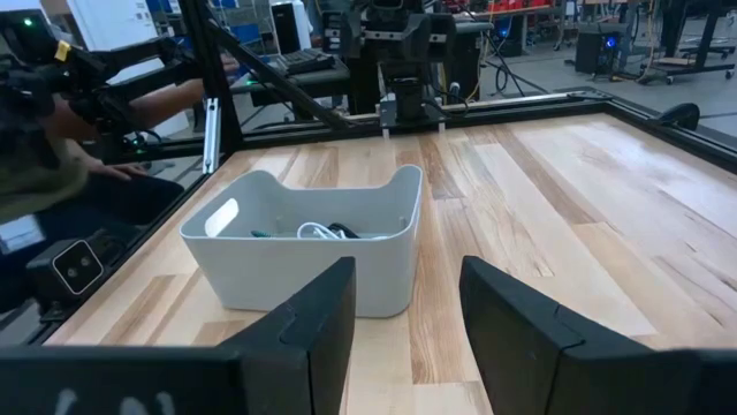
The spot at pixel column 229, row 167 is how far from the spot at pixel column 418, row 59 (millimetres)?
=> Approx. 403 mm.
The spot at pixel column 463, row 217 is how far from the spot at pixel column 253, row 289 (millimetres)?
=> Approx. 245 mm.
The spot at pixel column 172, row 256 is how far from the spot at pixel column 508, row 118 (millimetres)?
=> Approx. 641 mm.
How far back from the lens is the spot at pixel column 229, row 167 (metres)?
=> Approx. 0.698 m.
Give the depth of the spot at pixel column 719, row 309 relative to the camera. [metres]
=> Approx. 0.277 m.
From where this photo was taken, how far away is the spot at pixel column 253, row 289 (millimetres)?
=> Approx. 316 mm.
